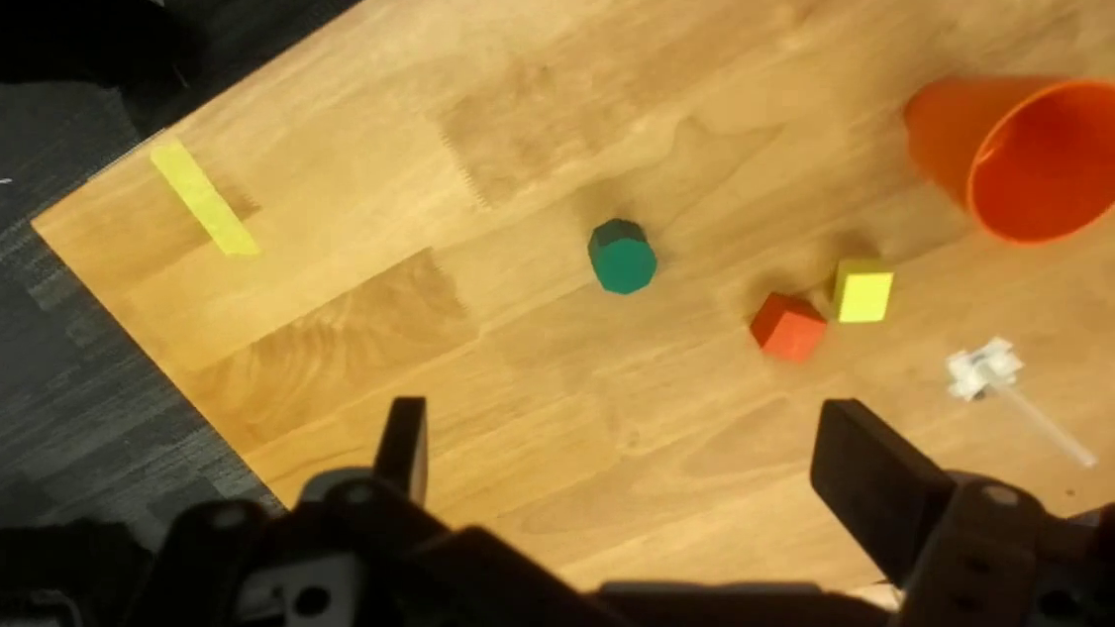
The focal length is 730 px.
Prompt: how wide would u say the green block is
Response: 3.7 cm

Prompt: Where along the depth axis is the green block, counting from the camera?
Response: 45.2 cm

